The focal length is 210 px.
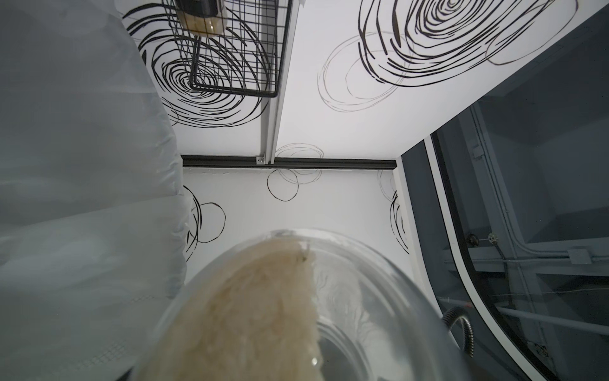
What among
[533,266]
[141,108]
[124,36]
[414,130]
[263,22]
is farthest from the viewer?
[533,266]

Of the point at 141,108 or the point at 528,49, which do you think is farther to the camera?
the point at 528,49

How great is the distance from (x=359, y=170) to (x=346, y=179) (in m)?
0.073

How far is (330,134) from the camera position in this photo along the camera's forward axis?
660mm

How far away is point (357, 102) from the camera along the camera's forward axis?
536 millimetres

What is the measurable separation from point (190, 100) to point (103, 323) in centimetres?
43.8

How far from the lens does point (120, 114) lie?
0.163m

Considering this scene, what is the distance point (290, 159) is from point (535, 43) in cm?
64.0

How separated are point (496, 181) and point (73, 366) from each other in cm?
249.6

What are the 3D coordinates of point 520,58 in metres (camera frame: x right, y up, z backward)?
(0.460, 0.265, -0.446)

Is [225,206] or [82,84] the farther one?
[225,206]

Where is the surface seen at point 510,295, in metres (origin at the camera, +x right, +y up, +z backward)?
(1.691, -0.776, -1.716)

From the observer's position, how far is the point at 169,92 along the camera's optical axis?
1.511 ft

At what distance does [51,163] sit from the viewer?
17.0cm

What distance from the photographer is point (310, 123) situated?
60.2 cm

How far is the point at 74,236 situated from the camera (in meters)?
0.176

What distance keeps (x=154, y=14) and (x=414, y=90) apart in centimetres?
53.0

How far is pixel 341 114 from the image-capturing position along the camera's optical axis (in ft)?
1.882

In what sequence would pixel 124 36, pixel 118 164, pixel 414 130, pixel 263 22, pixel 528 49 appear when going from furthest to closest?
1. pixel 414 130
2. pixel 528 49
3. pixel 263 22
4. pixel 118 164
5. pixel 124 36

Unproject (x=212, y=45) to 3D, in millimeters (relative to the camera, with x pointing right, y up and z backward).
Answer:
(-157, 243, -373)

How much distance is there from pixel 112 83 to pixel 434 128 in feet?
2.542

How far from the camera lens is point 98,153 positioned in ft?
0.586

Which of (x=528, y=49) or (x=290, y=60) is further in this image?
(x=528, y=49)
